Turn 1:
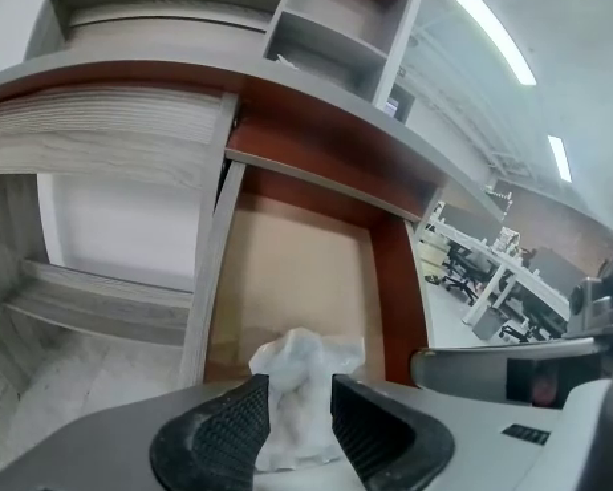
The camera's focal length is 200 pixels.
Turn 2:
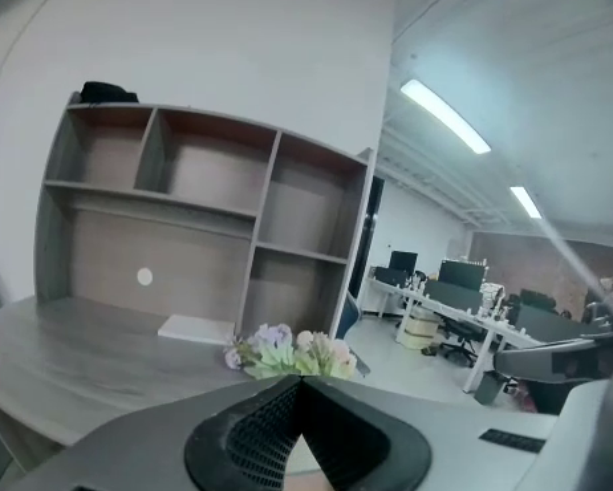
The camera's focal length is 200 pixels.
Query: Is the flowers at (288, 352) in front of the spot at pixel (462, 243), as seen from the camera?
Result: yep
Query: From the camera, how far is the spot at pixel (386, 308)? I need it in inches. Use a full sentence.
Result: The distance between the lens and the spot at pixel (386, 308) is 146.8 inches.
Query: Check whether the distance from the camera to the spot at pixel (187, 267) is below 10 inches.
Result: nope
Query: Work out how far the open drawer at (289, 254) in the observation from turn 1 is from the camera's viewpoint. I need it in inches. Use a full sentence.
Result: The depth of the open drawer at (289, 254) in the observation from turn 1 is 7.6 inches.
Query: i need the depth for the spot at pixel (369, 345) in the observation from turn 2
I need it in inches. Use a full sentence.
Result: The estimated depth of the spot at pixel (369, 345) in the observation from turn 2 from the camera is 92.1 inches.
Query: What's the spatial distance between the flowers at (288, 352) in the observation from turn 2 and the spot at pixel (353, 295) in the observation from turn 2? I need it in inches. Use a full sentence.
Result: A string stretched from the flowers at (288, 352) in the observation from turn 2 to the spot at pixel (353, 295) in the observation from turn 2 would measure 136.4 inches.
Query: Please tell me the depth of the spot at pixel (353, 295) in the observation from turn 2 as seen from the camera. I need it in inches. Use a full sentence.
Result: The z-distance from the camera to the spot at pixel (353, 295) in the observation from turn 2 is 143.5 inches.
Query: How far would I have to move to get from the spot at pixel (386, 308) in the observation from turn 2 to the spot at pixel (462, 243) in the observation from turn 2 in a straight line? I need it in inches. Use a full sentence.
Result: The Euclidean distance from the spot at pixel (386, 308) in the observation from turn 2 to the spot at pixel (462, 243) in the observation from turn 2 measures 105.6 inches.
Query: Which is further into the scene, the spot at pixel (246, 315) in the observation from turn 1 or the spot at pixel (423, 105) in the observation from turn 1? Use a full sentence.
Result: Out of the spot at pixel (246, 315) in the observation from turn 1 and the spot at pixel (423, 105) in the observation from turn 1, the one further from the camera is the spot at pixel (423, 105) in the observation from turn 1.
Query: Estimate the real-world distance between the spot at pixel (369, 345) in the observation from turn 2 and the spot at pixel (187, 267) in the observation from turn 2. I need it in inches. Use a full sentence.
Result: From the spot at pixel (369, 345) in the observation from turn 2 to the spot at pixel (187, 267) in the observation from turn 2 it is 98.3 inches.
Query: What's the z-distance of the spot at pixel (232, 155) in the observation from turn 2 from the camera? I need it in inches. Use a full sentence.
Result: The spot at pixel (232, 155) in the observation from turn 2 sits 21.6 inches from the camera.
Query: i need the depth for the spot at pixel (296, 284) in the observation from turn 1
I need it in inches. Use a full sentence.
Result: From the lens, the spot at pixel (296, 284) in the observation from turn 1 is about 7.1 inches away.
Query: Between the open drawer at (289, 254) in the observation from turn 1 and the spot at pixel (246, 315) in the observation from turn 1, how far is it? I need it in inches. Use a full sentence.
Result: distance from the spot at pixel (246, 315) in the observation from turn 1 to the open drawer at (289, 254) in the observation from turn 1 is roughly 2.9 inches
